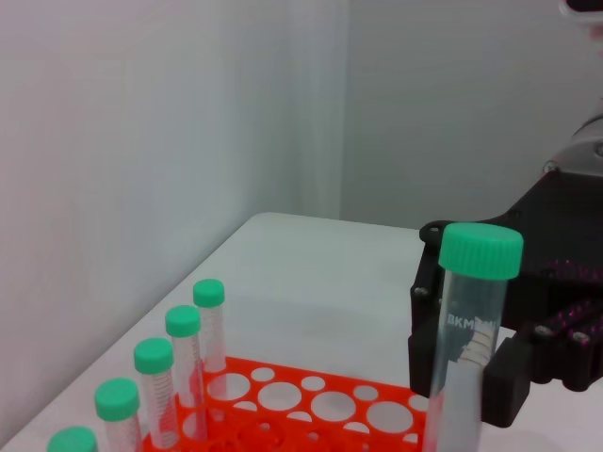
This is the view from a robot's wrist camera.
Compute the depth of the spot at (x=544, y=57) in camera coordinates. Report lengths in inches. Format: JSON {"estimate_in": 34.9}
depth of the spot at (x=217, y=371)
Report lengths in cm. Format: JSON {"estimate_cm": 39.0}
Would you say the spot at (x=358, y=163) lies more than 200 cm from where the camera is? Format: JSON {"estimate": false}
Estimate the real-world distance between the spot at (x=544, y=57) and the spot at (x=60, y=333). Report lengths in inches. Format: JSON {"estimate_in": 31.1}
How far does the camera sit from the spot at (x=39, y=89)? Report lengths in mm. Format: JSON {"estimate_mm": 399}
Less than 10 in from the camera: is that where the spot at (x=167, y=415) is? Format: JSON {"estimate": false}
